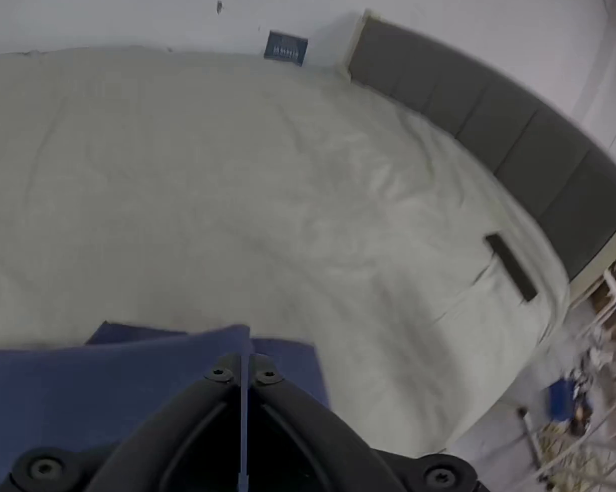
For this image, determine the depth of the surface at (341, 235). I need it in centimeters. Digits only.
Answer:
30.5
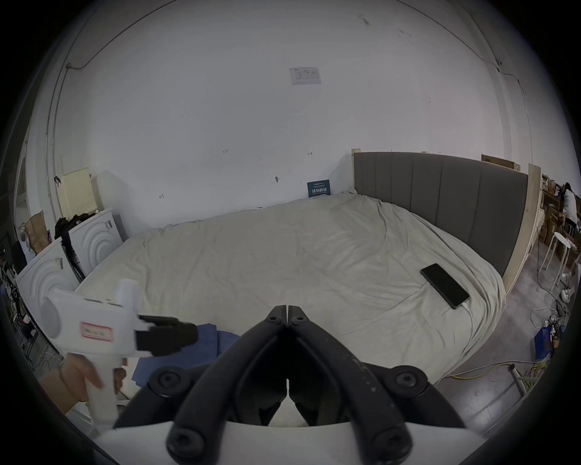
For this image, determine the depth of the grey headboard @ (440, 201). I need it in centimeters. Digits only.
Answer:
44.8
